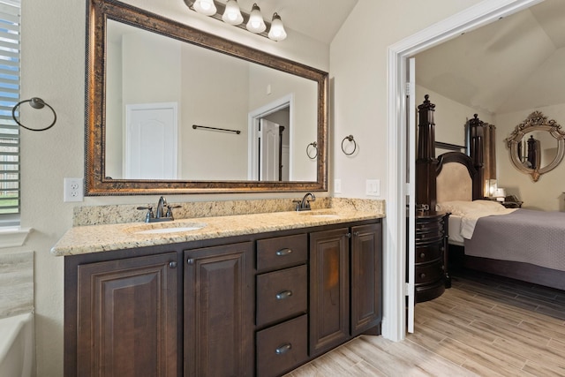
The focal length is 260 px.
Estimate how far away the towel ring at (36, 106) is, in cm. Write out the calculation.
Endpoints: (11, 114), (57, 114)
True size ≈ 22.9 cm
Size in the image = 57 - 11 = 46 px
Depth = focal length · true size / size in the image = 260 · 22.9 / 46 = 129.4 cm
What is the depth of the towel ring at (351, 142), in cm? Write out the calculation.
Endpoints: (349, 134), (349, 156)
True size ≈ 18.8 cm
Size in the image = 156 - 134 = 22 px
Depth = focal length · true size / size in the image = 260 · 18.8 / 22 = 222.2 cm
